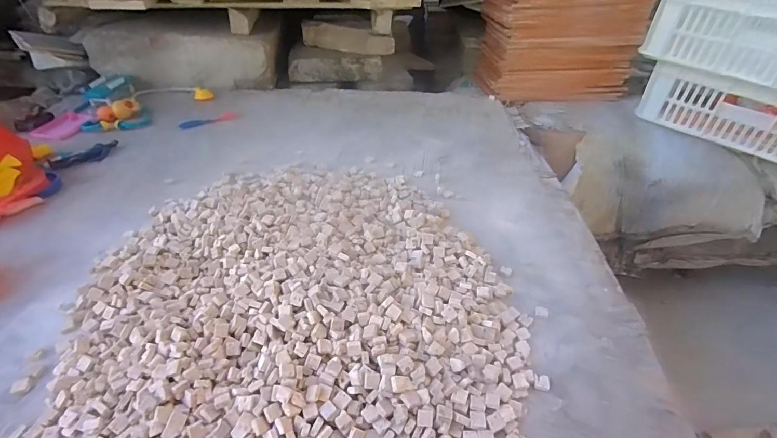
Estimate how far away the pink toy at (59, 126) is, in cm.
92.8
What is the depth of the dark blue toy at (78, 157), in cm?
83.5
